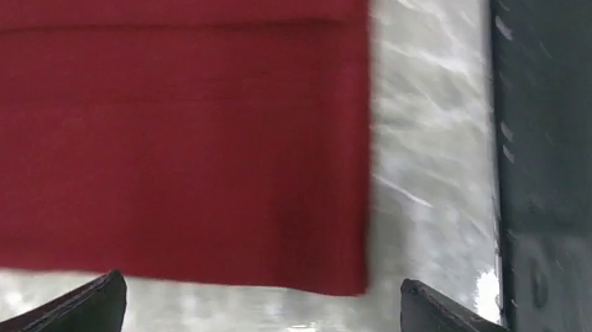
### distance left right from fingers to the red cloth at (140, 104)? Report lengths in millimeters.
78 mm left

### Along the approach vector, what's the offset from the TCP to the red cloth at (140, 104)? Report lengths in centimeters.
About 15.5 cm

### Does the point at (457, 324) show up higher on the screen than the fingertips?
No

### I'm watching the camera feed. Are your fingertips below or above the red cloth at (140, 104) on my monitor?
Below

